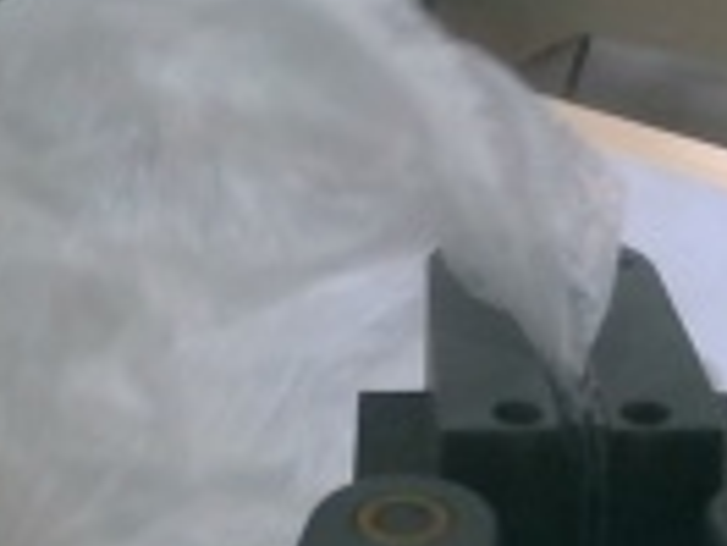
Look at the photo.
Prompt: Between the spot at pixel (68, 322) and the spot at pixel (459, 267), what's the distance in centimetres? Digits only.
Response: 8.4

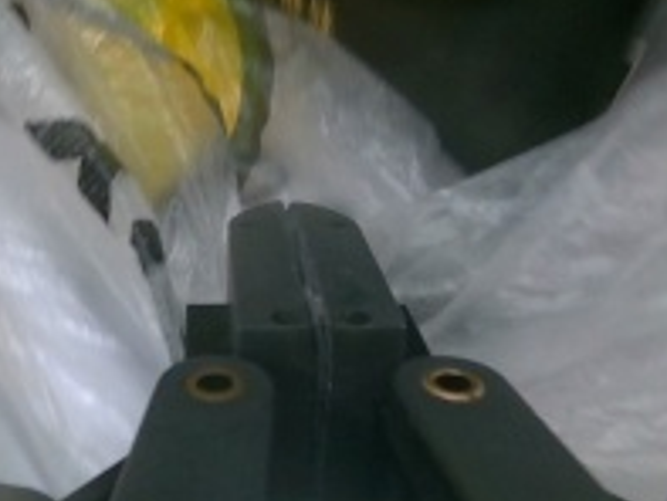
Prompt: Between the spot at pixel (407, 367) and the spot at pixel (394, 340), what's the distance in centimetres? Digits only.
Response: 0.5

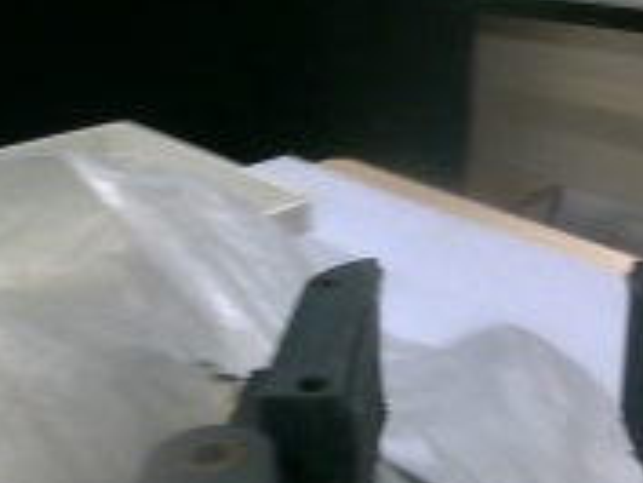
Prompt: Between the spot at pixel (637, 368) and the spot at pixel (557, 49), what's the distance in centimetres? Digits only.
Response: 179.0

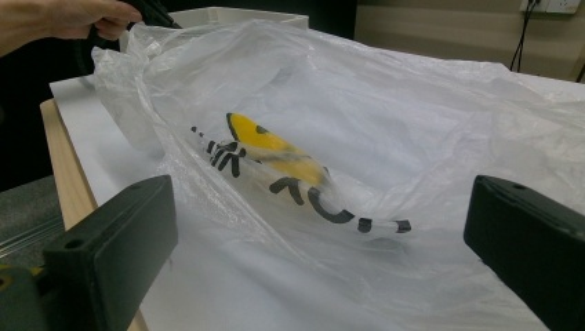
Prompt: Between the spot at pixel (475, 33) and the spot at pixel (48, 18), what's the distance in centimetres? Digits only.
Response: 152.4

